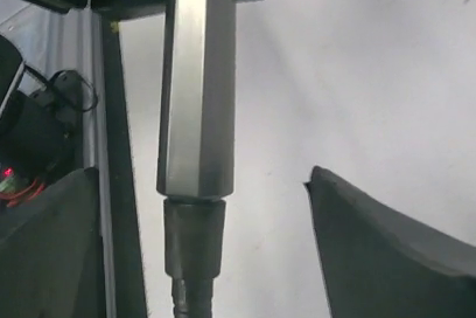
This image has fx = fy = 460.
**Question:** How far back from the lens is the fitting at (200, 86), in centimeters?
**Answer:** 14.5 cm

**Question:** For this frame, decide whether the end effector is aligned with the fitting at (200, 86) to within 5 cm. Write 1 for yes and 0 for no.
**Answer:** 1

